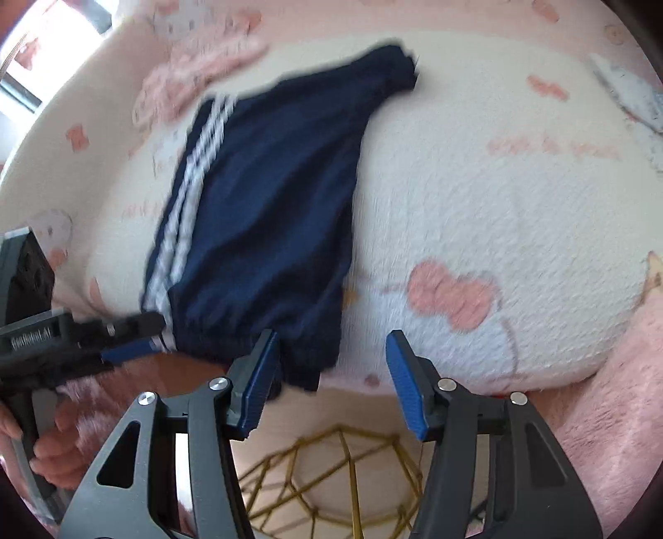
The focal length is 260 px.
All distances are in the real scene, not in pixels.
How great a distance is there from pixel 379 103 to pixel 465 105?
3.12 inches

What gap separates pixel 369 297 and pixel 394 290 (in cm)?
1.5

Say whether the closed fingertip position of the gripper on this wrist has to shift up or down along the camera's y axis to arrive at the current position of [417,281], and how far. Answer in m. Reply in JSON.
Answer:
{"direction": "up", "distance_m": 0.034}

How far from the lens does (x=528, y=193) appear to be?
0.430 ft

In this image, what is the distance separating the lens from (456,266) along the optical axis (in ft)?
0.449

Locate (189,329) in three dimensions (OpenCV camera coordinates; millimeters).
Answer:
(-99, 38, 161)

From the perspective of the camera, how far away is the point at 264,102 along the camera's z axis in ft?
0.682

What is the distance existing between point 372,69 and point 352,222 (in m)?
0.165

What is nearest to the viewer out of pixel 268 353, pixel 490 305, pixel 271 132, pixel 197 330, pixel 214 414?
pixel 214 414

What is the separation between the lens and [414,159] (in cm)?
16.3

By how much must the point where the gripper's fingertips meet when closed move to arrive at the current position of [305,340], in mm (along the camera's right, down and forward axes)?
(-14, -2, 5)

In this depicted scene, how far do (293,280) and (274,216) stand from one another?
5.3cm

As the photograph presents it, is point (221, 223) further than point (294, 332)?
Yes

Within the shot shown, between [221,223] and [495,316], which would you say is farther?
[221,223]

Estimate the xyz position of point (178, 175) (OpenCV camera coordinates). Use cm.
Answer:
(-16.8, -11.3, 23.4)

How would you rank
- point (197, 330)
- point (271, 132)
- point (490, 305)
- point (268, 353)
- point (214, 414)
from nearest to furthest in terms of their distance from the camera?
point (214, 414) < point (268, 353) < point (490, 305) < point (197, 330) < point (271, 132)

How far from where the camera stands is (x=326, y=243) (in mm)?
150

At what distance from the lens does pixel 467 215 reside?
14.2cm

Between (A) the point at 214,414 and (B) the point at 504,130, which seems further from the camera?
(B) the point at 504,130

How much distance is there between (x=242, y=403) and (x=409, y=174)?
0.545 ft

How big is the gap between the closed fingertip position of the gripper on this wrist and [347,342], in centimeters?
2.0

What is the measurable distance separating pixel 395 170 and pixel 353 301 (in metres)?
0.097

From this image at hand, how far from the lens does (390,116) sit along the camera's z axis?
18.2 centimetres

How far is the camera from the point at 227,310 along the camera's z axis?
155 mm

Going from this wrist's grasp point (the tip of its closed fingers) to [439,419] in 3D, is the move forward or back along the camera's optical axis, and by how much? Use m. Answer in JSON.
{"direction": "back", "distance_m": 0.066}

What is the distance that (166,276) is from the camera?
19.0cm

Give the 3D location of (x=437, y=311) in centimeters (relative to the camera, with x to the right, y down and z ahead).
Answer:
(6.1, 2.0, 13.4)
